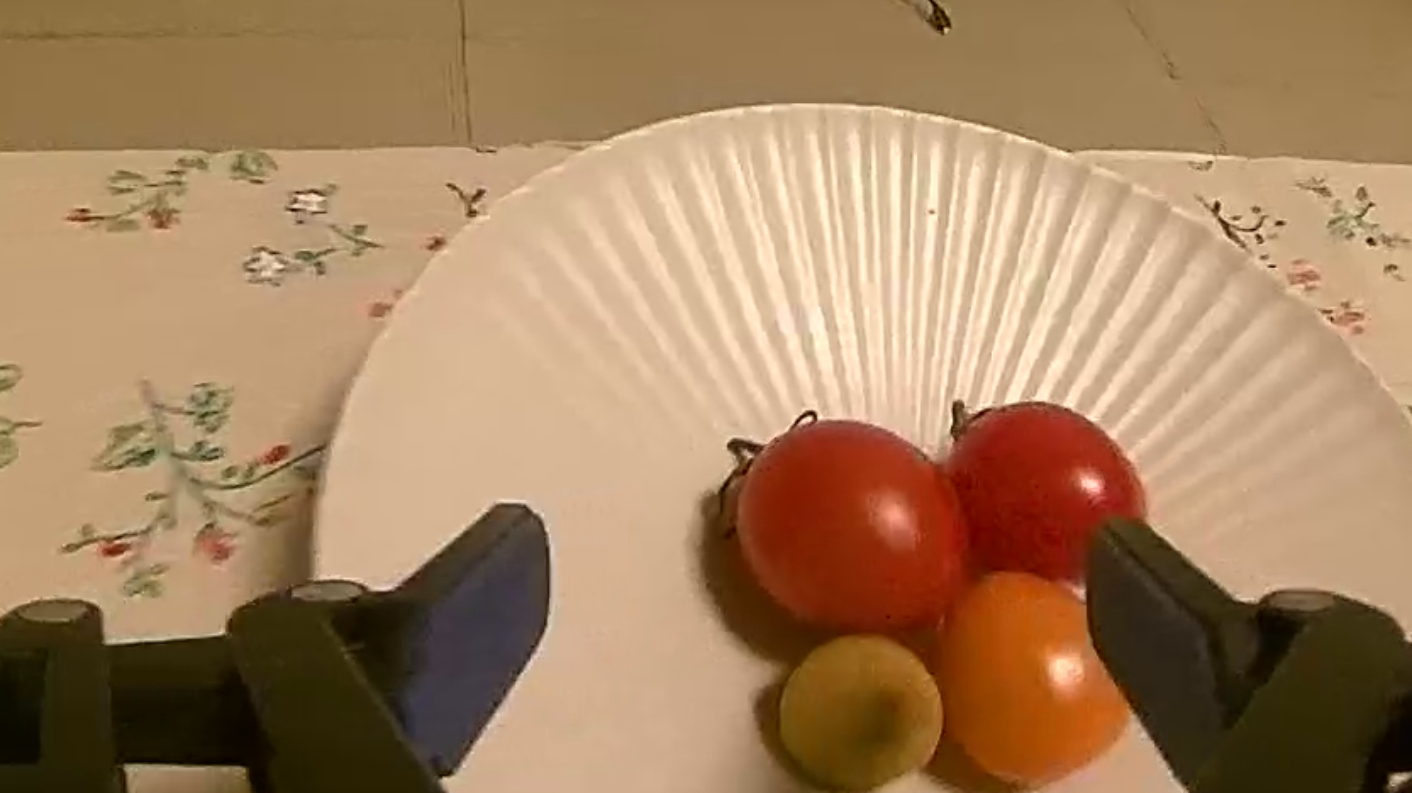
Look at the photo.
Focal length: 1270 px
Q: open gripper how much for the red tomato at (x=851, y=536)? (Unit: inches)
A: 1.5 inches
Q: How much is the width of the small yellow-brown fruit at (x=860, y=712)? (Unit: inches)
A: 1.0 inches
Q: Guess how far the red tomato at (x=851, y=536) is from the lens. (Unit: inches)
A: 7.7 inches
